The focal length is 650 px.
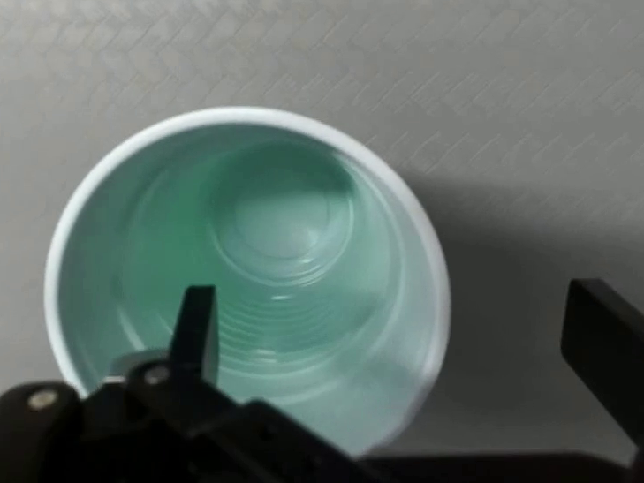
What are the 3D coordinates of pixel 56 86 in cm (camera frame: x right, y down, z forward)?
(-10.5, -6.1, 24.8)

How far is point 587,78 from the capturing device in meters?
0.249

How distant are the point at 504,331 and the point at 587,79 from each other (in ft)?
0.335

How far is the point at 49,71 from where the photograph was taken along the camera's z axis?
247mm

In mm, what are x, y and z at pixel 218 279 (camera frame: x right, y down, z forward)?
(-39, 14, 242)

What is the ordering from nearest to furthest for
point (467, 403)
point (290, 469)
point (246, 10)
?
1. point (290, 469)
2. point (246, 10)
3. point (467, 403)

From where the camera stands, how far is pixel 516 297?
268mm

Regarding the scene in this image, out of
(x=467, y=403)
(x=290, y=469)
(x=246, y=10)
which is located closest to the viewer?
(x=290, y=469)

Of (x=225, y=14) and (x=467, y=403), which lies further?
(x=467, y=403)

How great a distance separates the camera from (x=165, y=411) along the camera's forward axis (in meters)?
0.104

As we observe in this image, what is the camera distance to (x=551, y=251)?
264 mm

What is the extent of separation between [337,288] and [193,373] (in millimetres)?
128

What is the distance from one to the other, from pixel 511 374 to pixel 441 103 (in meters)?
0.115

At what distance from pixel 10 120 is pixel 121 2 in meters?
0.065

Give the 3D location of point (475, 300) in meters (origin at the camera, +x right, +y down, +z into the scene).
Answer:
(0.062, 0.024, 0.268)

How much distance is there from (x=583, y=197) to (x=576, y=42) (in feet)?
0.189

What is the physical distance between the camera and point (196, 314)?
13.9cm

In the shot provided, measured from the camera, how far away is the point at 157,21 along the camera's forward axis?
243 millimetres

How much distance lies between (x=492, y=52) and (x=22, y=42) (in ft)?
0.589

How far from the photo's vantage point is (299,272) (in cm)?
25.3

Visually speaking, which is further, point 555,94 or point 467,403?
point 467,403

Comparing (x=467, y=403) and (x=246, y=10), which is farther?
(x=467, y=403)

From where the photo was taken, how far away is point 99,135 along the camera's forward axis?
9.95 inches
